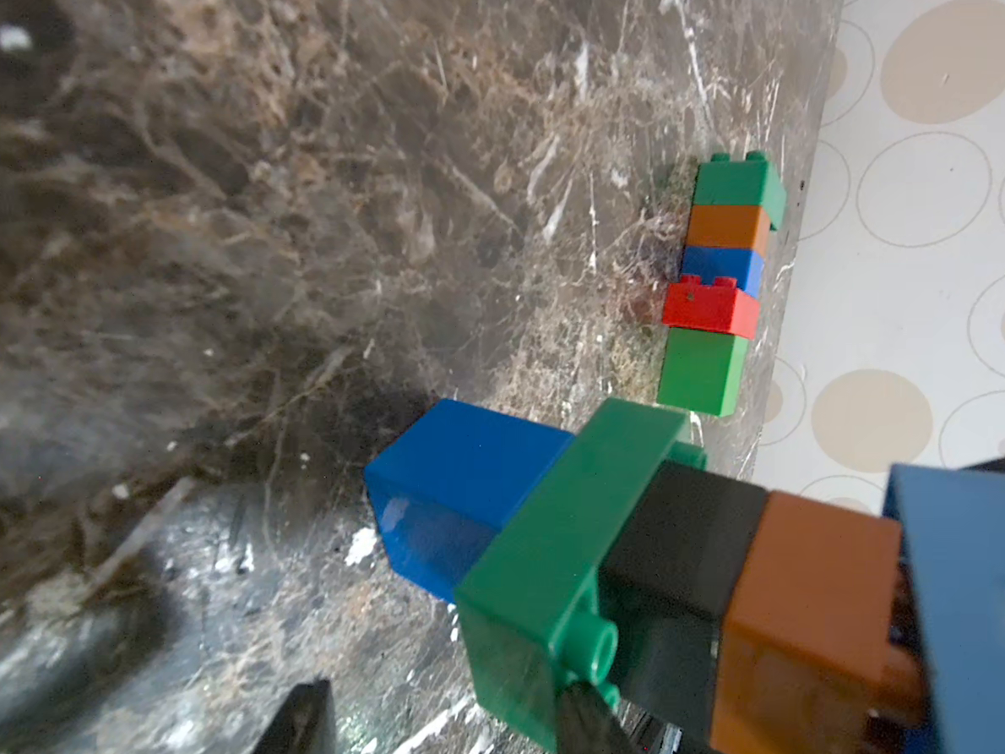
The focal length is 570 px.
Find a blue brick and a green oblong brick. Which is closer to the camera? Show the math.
Blue brick: pixel (460, 470), depth ≈ 12.5 cm
Green oblong brick: pixel (534, 625), depth ≈ 9.0 cm
Comparison: 9.0 < 12.5
Answer: green oblong brick
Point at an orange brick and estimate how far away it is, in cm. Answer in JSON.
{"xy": [730, 227], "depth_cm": 27.9}
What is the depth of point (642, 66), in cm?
21.2
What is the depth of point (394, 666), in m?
0.156
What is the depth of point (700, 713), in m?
0.094
